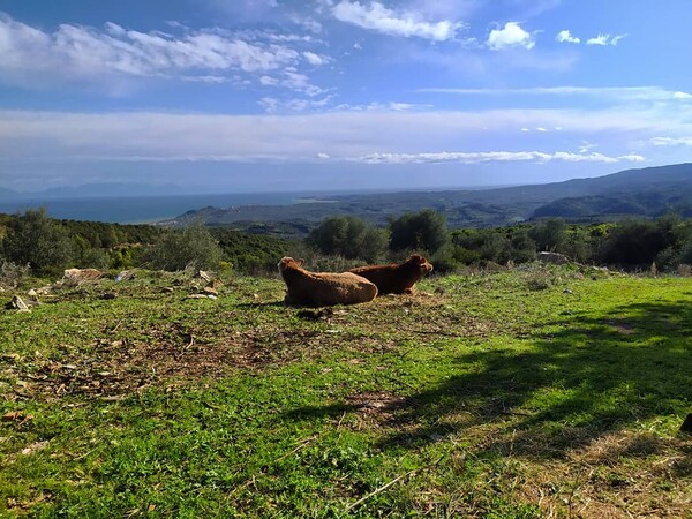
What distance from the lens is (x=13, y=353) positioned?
6.55 m

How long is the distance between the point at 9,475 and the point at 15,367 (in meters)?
2.82

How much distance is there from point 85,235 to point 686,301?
174ft

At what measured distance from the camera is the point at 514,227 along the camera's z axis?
66.7 metres

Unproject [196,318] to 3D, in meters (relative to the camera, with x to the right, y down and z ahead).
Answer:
(-3.04, 1.21, 9.42)

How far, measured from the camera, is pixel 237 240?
58188mm

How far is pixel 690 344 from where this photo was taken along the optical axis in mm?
7734

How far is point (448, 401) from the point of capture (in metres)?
5.43

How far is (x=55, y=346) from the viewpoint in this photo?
707 cm

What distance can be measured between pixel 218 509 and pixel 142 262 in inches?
1106

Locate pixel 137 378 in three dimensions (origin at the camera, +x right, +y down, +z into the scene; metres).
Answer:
(-2.71, 1.56, 6.04)

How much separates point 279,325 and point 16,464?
5.43 m

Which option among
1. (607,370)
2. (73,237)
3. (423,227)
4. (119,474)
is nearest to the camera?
(119,474)

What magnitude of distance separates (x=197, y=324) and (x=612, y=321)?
27.9ft

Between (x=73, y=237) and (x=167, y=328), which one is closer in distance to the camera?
(x=167, y=328)

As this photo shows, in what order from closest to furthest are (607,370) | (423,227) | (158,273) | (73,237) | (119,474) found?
1. (119,474)
2. (607,370)
3. (158,273)
4. (73,237)
5. (423,227)

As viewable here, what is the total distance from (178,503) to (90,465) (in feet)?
3.38

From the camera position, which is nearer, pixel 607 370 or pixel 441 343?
pixel 607 370

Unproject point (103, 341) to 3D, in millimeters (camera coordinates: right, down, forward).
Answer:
(-3897, 1324, 7438)

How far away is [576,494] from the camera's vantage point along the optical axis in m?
3.68

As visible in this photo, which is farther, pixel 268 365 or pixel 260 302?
pixel 260 302

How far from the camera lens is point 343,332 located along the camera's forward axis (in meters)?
8.68

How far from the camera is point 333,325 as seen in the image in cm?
924
